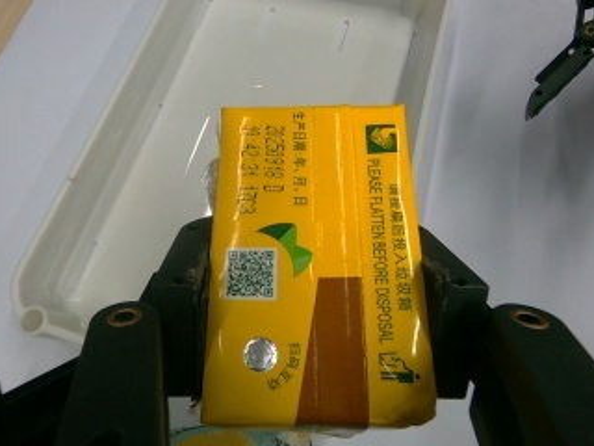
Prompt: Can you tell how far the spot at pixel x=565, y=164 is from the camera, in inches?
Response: 11.4 inches.

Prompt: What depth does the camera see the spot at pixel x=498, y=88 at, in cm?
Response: 31.2 centimeters.

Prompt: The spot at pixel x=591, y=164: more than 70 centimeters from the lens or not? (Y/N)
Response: N.

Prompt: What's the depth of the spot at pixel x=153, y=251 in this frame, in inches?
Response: 10.1 inches.

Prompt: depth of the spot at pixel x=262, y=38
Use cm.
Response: 32.4 centimeters.

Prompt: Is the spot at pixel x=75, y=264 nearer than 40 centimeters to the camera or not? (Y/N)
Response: Y.

